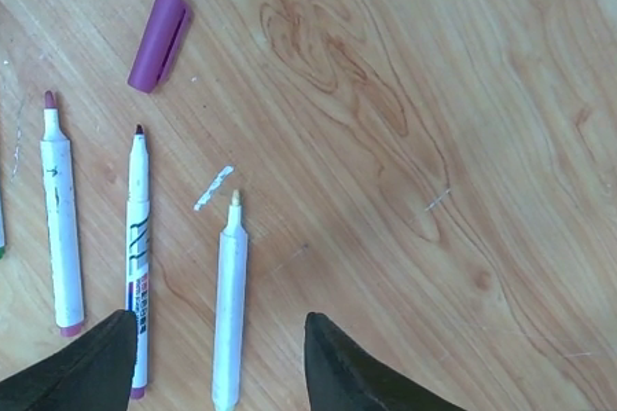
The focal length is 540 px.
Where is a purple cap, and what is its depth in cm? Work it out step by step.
Pixel: (171, 15)
Endpoints: (142, 34), (179, 47)
Apparent size = √((179 - 142)² + (47 - 34)²) = 39 px
Physical size ≈ 1.6 cm
Depth = focal length × physical size / apparent size = 540 × 1.6 / 39 = 22.2 cm
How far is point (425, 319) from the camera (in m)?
0.26
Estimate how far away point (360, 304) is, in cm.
26.0
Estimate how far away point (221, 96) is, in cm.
23.3
